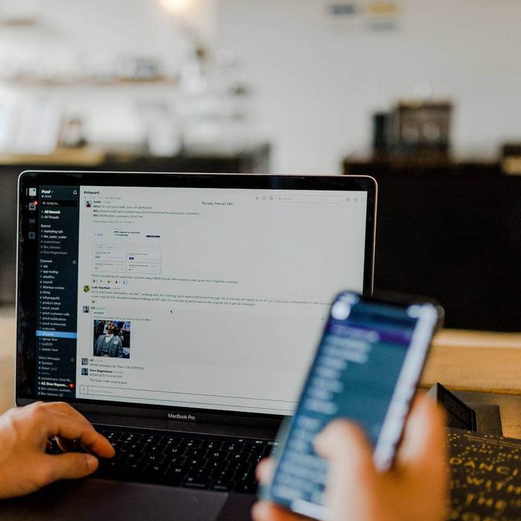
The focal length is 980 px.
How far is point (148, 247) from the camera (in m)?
0.85
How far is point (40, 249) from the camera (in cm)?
87.2
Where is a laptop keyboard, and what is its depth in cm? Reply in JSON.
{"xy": [183, 460], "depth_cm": 78.8}
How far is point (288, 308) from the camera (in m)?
0.83
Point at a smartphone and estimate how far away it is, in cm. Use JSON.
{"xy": [354, 388], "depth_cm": 60.8}
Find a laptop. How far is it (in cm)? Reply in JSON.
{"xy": [176, 352], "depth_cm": 85.4}
